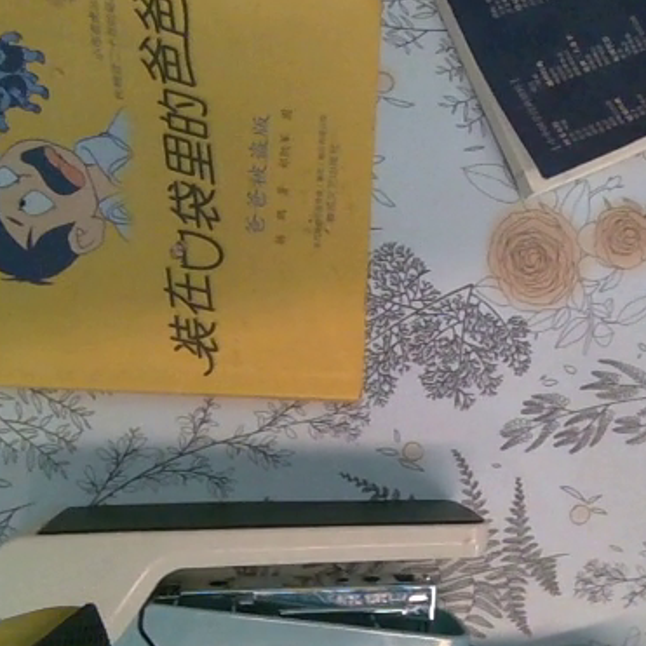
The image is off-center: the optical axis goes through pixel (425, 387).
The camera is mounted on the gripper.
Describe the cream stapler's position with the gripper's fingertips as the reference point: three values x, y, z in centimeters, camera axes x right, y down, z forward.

[-7.8, 1.7, 9.9]

